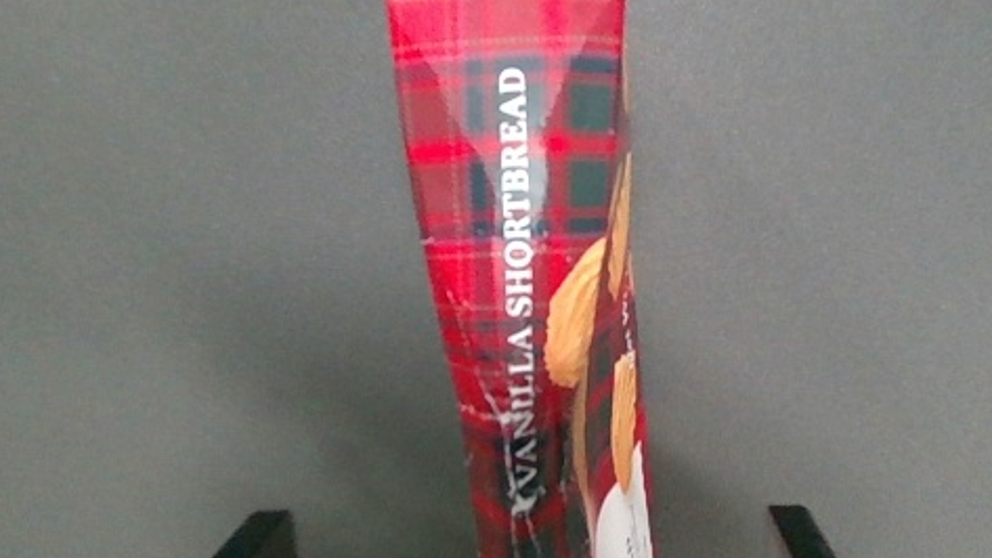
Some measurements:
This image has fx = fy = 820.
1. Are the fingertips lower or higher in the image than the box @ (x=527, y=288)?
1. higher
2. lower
2. lower
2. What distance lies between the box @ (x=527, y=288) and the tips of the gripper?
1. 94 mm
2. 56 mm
2. 56 mm
